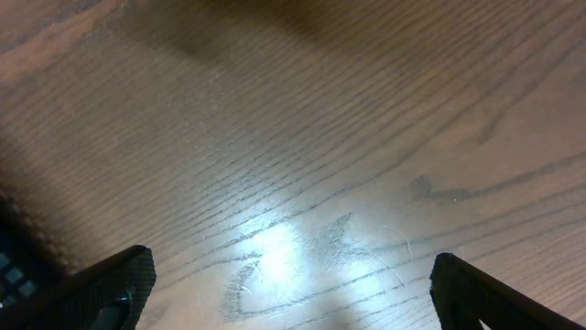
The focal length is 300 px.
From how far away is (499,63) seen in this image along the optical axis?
186mm

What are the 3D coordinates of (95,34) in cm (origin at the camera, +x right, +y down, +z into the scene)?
(-11.7, -7.7, 17.6)

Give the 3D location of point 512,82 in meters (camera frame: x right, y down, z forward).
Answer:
(0.143, -0.053, 0.190)

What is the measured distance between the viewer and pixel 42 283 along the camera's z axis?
0.204m

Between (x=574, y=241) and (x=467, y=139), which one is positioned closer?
(x=467, y=139)

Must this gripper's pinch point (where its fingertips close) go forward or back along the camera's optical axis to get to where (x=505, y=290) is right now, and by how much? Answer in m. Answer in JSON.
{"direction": "back", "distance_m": 0.026}

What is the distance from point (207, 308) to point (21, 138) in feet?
0.575

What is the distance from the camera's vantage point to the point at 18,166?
0.197 metres

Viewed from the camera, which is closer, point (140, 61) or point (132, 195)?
point (140, 61)

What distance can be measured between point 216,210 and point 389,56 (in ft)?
0.503

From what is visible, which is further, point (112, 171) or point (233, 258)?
point (233, 258)

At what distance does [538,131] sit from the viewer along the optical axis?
7.84 inches

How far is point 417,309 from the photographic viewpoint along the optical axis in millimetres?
238

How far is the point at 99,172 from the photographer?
20.0 centimetres

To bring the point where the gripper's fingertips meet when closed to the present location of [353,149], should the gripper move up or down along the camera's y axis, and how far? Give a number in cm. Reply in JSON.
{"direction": "up", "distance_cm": 4.4}

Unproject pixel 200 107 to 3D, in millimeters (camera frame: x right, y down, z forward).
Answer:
(-58, -36, 190)

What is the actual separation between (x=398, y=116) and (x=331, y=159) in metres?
0.051

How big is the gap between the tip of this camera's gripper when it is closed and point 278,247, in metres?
0.127

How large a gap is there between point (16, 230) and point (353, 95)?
0.250 meters

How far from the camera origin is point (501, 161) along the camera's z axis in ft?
0.671

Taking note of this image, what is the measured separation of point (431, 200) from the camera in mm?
211

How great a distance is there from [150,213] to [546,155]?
0.279 meters

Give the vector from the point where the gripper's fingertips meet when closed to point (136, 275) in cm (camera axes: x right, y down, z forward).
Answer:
(-4.6, -0.1, -0.6)

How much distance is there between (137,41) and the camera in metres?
0.178

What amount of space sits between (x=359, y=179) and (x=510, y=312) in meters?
0.144
